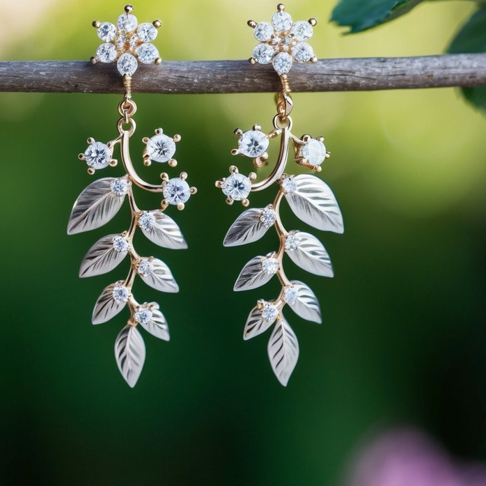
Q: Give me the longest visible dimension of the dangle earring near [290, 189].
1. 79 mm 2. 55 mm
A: 2
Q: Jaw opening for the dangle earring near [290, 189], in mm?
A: 16 mm
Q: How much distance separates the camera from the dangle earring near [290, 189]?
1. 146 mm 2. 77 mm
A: 1
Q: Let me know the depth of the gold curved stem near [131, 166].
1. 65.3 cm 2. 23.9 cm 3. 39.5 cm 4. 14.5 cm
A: 4
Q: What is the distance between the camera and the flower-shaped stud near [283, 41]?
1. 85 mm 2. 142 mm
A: 2
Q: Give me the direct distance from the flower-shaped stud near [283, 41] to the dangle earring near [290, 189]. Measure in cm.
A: 2.2 cm
